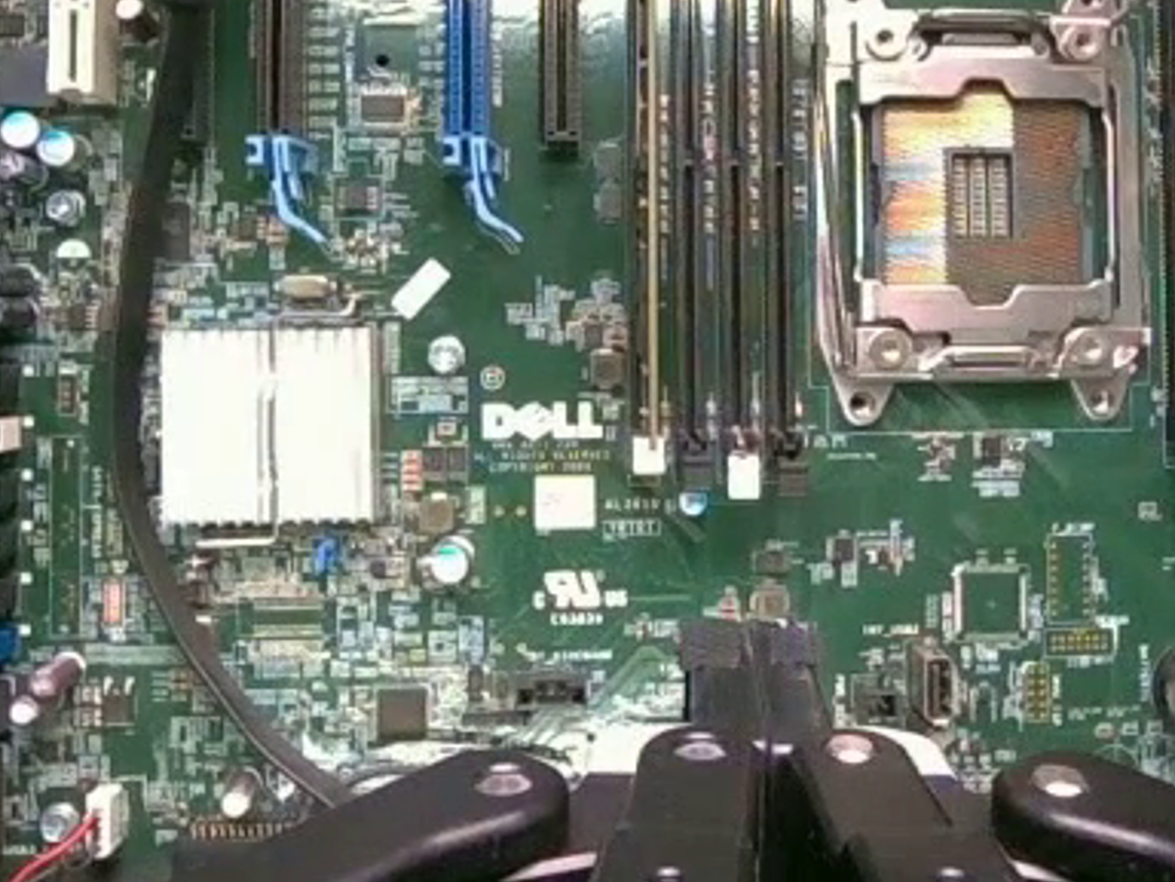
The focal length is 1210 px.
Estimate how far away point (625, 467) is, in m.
0.27
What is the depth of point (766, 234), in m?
0.27
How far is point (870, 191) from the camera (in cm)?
27.4
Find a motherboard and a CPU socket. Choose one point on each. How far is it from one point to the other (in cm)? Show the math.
Motherboard: pixel (708, 215), depth ≈ 27.1 cm
CPU socket: pixel (974, 133), depth ≈ 27.6 cm
Gap across the image ≈ 6.4 cm
Depth gap = 27.6 - 27.1 = 0.5 cm
Straight-line distance = √(gap across the image² + depth gap²) = √(6.4² + 0.5²) = 6.4 cm
